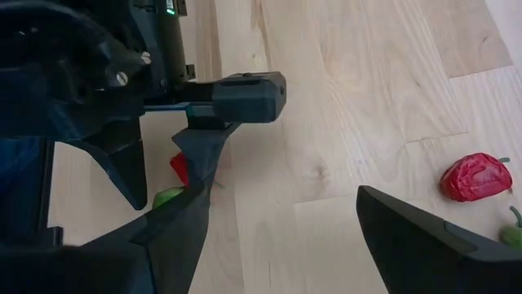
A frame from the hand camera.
Depth-wise, along the approach, the green pepper located at x=506, y=232 lies in front of the fingers by 5cm.
To center the green pepper located at x=506, y=232 on the tool axis, the gripper moves 15cm to the right and 6cm down.
Measured against the claw, the red pepper located at x=475, y=179 lies right.
The fingertips would come level with the red pepper located at x=475, y=179 after a forward move of 6cm.
